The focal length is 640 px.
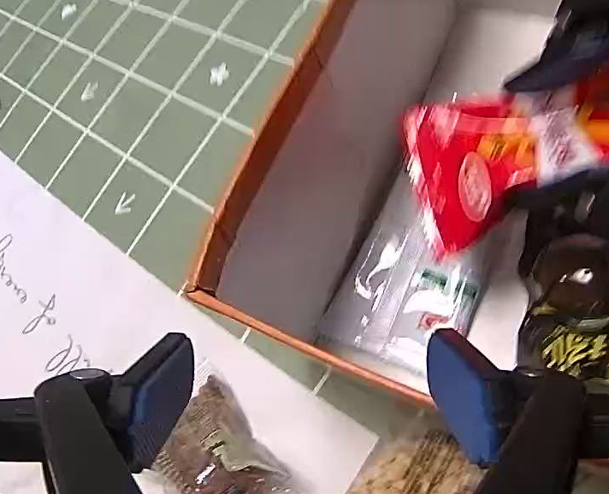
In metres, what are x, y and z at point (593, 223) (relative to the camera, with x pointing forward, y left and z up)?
(0.181, -0.088, 0.006)

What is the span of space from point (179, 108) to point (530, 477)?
0.342m

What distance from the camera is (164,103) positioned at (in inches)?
15.13

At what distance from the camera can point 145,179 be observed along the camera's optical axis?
1.203 ft

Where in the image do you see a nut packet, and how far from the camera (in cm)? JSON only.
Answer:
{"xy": [410, 468], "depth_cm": 23.0}

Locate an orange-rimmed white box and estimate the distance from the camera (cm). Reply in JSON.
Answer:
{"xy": [297, 101], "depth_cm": 21.6}

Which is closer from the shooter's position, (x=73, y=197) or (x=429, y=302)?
(x=429, y=302)

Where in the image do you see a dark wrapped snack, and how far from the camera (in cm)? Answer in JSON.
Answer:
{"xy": [579, 307], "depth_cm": 21.4}

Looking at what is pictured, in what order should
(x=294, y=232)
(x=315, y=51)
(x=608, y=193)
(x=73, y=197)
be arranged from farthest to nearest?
1. (x=73, y=197)
2. (x=294, y=232)
3. (x=315, y=51)
4. (x=608, y=193)

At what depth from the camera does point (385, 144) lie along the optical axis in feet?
0.949

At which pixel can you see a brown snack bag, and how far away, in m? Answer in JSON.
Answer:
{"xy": [220, 444], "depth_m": 0.260}

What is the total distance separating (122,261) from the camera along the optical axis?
0.351 meters

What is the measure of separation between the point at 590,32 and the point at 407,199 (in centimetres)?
13.0

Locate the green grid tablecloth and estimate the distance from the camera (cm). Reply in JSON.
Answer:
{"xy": [102, 33], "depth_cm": 43.4}

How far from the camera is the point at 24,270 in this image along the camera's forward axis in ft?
1.238

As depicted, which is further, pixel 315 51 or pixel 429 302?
pixel 429 302

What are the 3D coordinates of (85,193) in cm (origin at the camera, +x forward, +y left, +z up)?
(38.1, 13.6, 3.2)

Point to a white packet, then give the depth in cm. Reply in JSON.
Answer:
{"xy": [400, 281], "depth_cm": 28.6}

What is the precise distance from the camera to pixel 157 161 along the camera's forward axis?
368mm

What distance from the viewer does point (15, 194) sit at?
407mm

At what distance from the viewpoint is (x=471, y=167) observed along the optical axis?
23.1 cm

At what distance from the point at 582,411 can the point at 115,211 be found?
12.55 inches

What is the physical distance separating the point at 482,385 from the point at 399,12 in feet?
0.658
